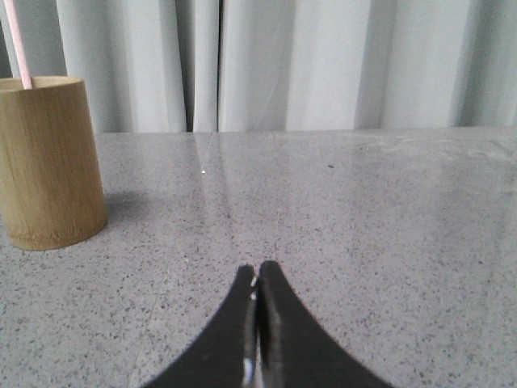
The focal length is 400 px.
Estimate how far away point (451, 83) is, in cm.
66.0
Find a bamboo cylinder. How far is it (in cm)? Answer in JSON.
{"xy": [52, 208], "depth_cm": 31.2}
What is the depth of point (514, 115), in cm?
68.1
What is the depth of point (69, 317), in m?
0.250
